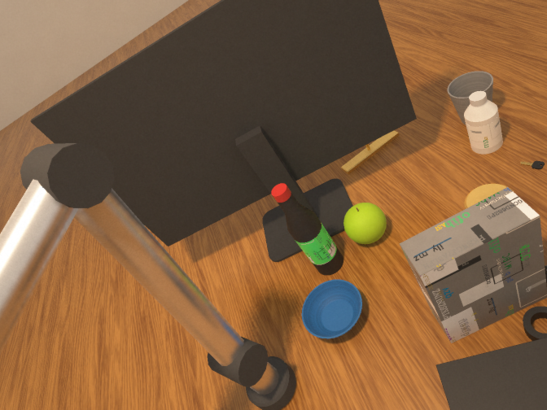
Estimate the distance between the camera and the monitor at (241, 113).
Depth: 76.3 cm.
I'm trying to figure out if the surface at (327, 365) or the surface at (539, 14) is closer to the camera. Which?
That's the surface at (327, 365).
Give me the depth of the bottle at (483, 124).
78.5 cm or so.
